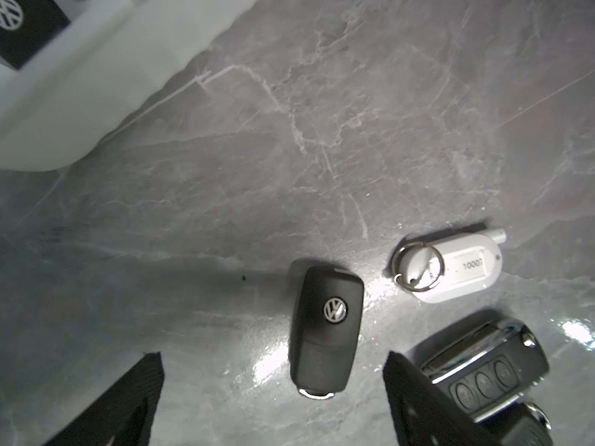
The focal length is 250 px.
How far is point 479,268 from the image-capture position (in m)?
0.144

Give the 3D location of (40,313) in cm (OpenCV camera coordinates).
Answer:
(-14.9, 4.9, 13.3)

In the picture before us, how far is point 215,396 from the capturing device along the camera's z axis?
14.5 cm

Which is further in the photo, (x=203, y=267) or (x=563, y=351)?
(x=563, y=351)

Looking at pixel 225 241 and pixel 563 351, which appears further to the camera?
pixel 563 351

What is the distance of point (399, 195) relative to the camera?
0.151 metres

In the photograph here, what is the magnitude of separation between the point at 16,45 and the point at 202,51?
8.2cm

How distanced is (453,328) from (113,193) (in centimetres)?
21.4

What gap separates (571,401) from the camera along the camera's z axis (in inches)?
6.56

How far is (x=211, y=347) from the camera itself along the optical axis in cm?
14.3

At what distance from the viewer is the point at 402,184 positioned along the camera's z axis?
0.151 meters

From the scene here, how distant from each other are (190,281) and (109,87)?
3.77 inches

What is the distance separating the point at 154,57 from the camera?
108 mm

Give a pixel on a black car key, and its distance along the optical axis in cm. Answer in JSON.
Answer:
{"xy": [324, 327], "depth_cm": 13.2}

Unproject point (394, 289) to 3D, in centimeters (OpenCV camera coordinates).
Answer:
(5.7, 3.8, 15.3)

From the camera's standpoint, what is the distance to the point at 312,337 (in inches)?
5.18

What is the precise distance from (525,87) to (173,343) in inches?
9.82

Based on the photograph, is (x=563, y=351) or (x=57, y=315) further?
(x=563, y=351)
